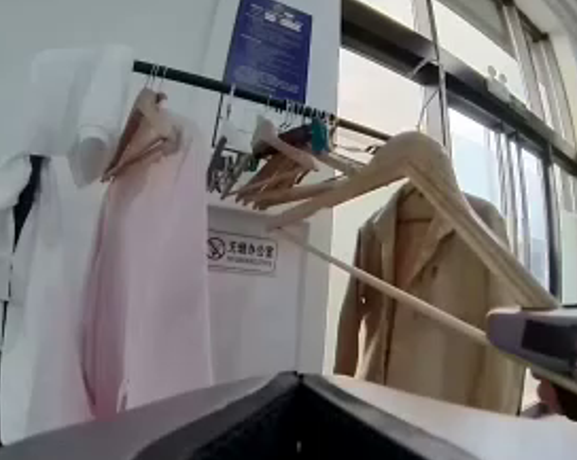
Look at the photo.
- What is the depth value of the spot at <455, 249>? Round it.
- The spot at <455, 249> sits about 0.7 metres away.
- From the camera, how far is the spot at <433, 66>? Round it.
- About 1.9 metres.
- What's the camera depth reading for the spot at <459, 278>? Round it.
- It's 0.7 metres away.
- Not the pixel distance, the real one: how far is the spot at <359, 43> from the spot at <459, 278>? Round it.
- It comes to 1.6 metres.
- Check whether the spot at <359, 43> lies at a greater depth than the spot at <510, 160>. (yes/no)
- no
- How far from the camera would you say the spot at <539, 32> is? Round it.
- The camera is 3.2 metres from the spot at <539, 32>.
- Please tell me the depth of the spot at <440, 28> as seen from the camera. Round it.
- I'd say 2.1 metres.
